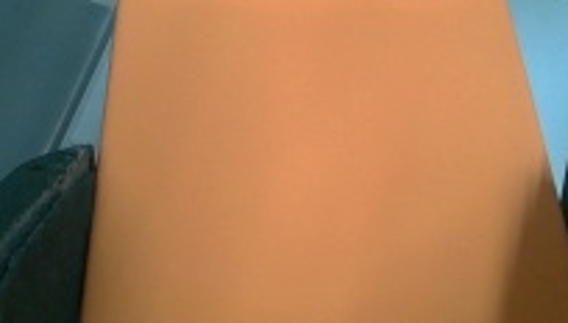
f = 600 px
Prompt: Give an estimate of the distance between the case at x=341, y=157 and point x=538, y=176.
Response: 2.8 cm.

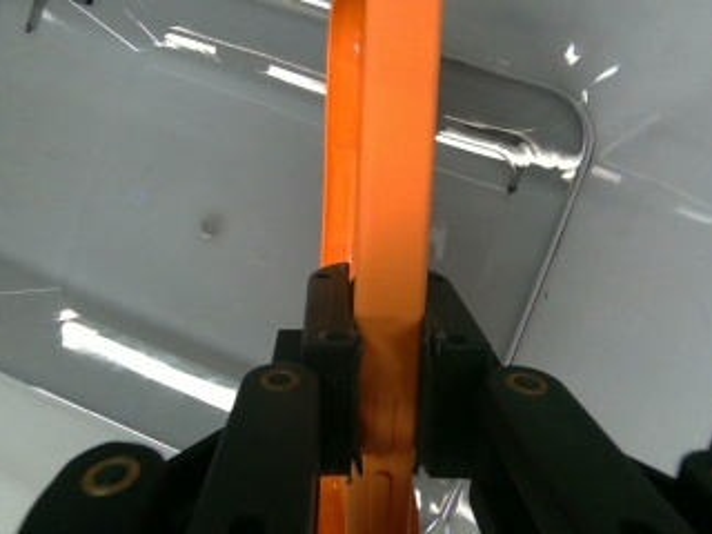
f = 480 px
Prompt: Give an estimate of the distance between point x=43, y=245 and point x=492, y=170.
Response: 16.6 cm.

